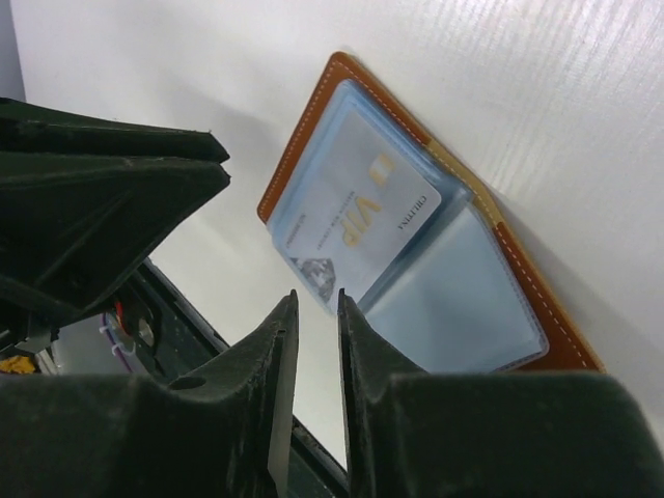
Checking: how far is the spot at pixel <248, 350> from my camera right now? Tell me briefly. Answer: 94 millimeters, roughly.
Looking at this photo, is the spot at pixel <607, 168> farther from the camera than the spot at pixel <378, 143>? (Y/N) Answer: N
By what amount is the spot at pixel <113, 52> deeper than the spot at pixel <19, 455>? Tell me briefly. Answer: Depth difference is 284 millimeters.
Straight-line distance, the spot at pixel <248, 350> to the spot at pixel <421, 67>? Tell me briefly. Answer: It's about 121 millimeters.
